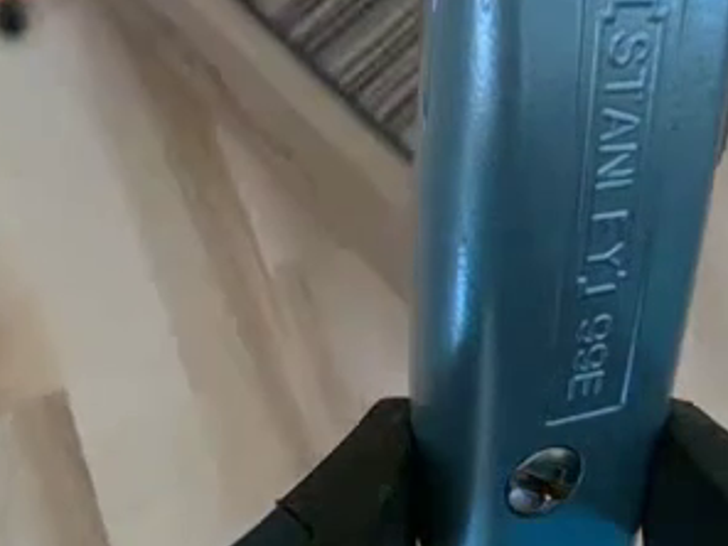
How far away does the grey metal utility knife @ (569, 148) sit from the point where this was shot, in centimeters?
About 7.4 cm.
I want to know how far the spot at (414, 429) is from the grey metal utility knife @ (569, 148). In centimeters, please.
About 3.7 cm.
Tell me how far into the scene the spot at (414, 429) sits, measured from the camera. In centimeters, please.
About 9.1 cm.
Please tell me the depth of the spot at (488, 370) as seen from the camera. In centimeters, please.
About 8.2 cm.
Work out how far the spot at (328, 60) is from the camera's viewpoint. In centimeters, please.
About 18.7 cm.
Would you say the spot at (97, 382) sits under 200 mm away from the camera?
Nope.
